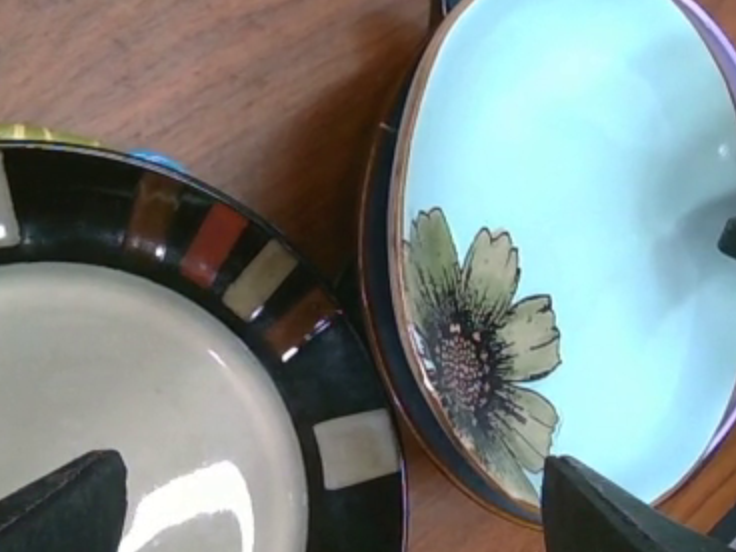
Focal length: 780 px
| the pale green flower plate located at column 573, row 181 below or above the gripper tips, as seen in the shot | Above |
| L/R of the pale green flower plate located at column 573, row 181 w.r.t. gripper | Right |
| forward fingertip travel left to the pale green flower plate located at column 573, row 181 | 0.15 metres |
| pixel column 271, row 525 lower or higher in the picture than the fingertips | Lower |
